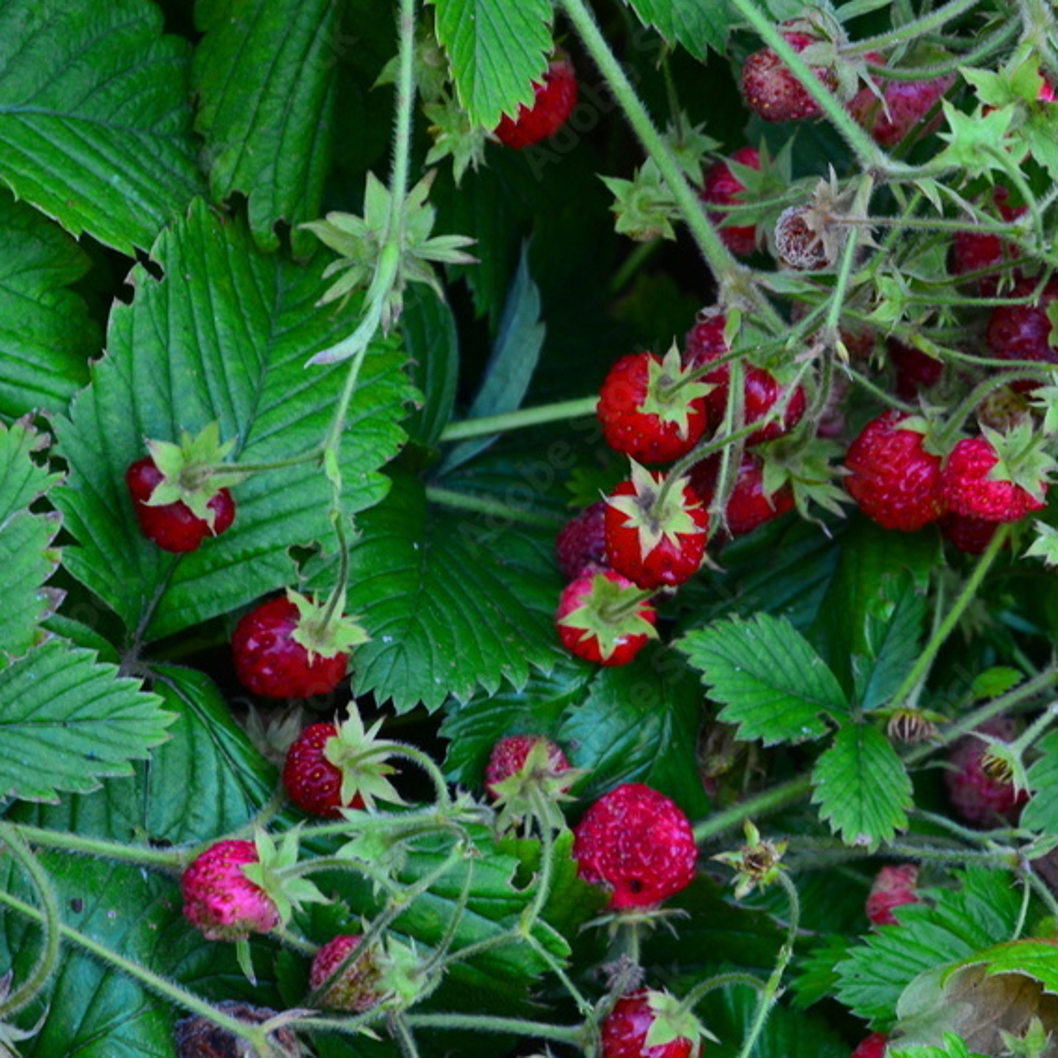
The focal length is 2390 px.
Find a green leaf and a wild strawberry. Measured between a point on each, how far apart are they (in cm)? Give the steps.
Green leaf: pixel (256, 407), depth ≈ 26.5 cm
Wild strawberry: pixel (637, 848), depth ≈ 25.8 cm
Offset across the image ≈ 6.4 cm
Depth offset = 26.5 - 25.8 = 0.7 cm
Distance = √(offset across the image² + depth offset²) = √(6.4² + 0.7²) = 6.4 cm
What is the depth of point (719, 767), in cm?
28.0
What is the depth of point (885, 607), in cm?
27.3
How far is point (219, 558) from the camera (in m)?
0.26
